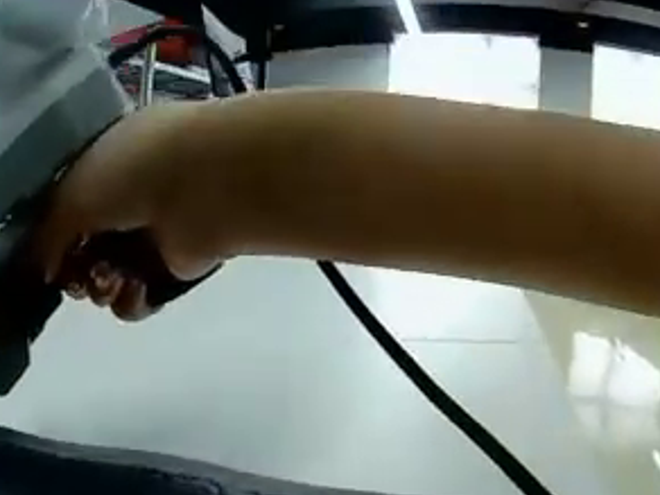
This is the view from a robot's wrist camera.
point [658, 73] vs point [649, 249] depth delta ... 3930 millimetres.
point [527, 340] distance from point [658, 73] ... 5352 millimetres.
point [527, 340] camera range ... 291 millimetres.
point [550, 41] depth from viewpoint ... 4422 millimetres.
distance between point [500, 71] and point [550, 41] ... 655 millimetres.
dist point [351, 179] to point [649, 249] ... 80 millimetres.
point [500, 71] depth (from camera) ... 4603 millimetres.
